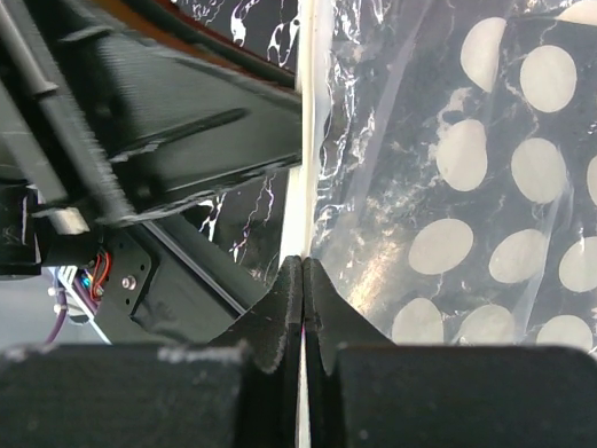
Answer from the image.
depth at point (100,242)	18.7 inches
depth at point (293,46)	14.2 inches
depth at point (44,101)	5.5 inches
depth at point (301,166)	6.1 inches
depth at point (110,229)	18.5 inches
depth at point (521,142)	10.5 inches
